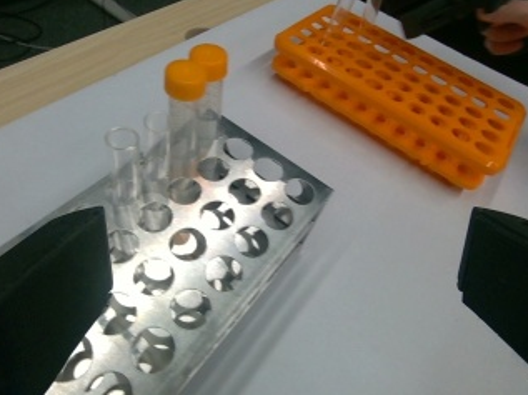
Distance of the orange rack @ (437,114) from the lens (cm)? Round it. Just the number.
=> 33
